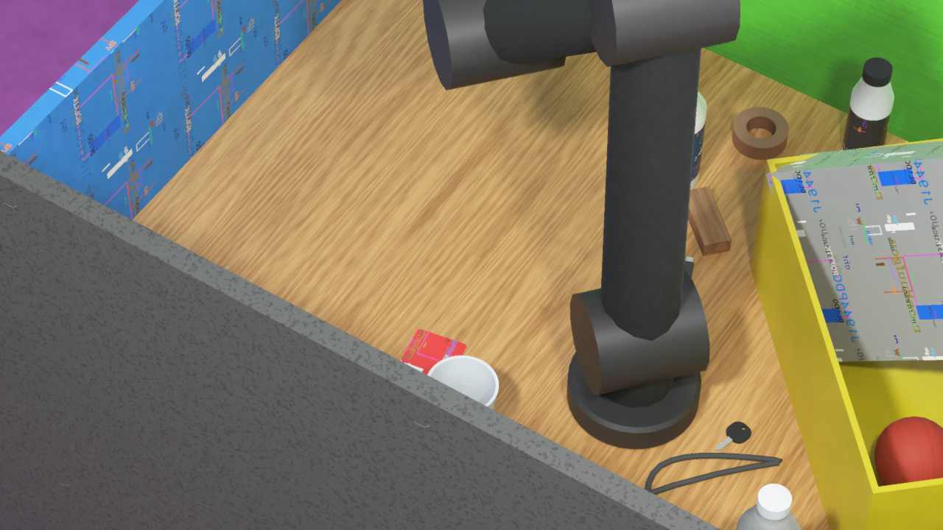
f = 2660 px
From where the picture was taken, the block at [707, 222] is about 276 cm away.
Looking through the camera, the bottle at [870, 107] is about 275 cm away.
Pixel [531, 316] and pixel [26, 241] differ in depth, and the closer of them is pixel [26, 241].
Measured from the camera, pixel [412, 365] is 266 cm away.
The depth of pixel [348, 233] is 277 cm.
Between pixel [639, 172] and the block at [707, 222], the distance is 43 cm.
